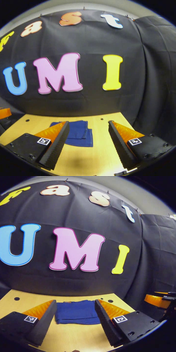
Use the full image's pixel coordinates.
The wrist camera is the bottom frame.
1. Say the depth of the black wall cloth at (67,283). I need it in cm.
55.0 centimetres
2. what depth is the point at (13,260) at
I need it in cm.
33.0 centimetres
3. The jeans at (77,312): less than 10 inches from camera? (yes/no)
No
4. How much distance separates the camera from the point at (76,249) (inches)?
18.3 inches
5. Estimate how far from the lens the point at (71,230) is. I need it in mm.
417 millimetres
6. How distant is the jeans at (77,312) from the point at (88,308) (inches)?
4.0 inches
